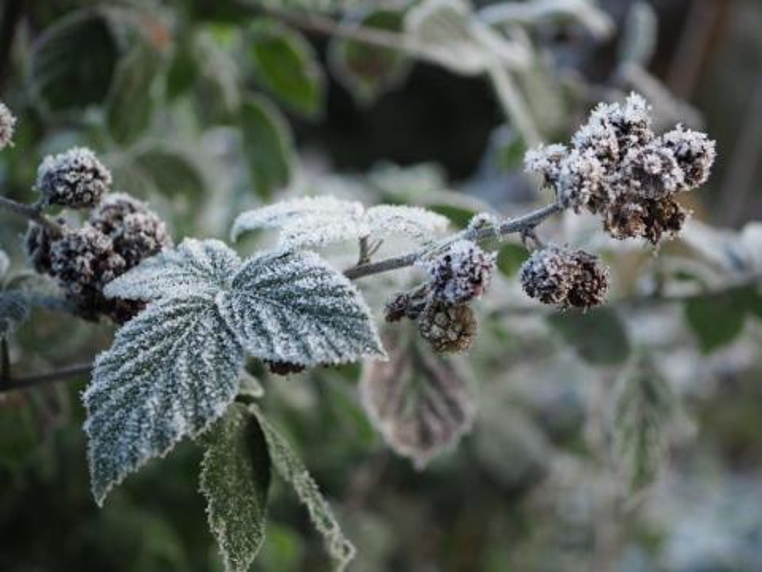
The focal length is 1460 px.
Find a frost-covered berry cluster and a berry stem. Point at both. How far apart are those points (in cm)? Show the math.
Frost-covered berry cluster: at (627, 170), depth ≈ 30.1 cm
Berry stem: at (459, 235), depth ≈ 32.0 cm
Gap across the image ≈ 3.6 cm
Depth gap = 32.0 - 30.1 = 1.9 cm
Distance = √(gap across the image² + depth gap²) = √(3.6² + 1.9²) = 4.1 cm
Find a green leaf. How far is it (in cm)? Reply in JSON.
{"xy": [159, 386], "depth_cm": 30.1}
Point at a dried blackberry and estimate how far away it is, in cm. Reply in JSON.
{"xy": [130, 228], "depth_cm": 34.1}
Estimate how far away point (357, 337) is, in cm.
30.2
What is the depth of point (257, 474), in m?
0.338
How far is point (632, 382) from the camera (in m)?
0.458
